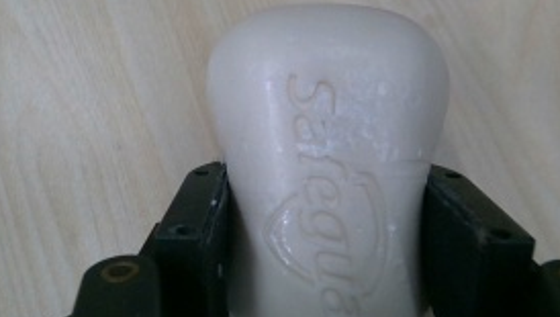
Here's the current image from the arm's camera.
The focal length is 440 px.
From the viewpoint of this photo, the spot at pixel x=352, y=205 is 7.0 cm away.
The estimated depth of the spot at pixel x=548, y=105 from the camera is 16.0 cm.
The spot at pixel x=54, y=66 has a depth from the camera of 15.1 cm.
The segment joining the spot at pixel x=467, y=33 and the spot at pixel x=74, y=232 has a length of 15.4 cm.
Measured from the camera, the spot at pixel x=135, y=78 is 15.2 cm away.
